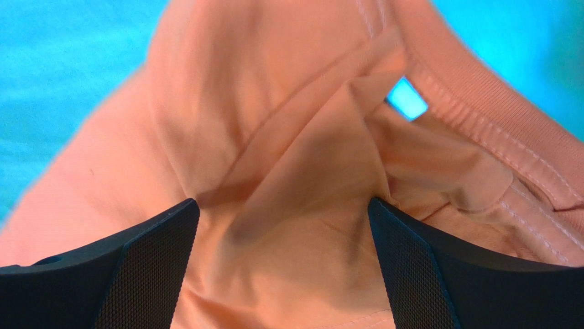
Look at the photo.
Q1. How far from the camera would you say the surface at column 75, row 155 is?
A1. Close to 197 mm.

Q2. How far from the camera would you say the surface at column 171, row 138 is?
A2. Close to 154 mm.

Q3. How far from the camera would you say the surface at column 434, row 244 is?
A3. Close to 86 mm.

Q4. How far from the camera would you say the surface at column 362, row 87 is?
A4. Close to 127 mm.

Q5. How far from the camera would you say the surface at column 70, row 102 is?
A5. Close to 185 mm.

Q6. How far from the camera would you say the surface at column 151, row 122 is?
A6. Close to 167 mm.

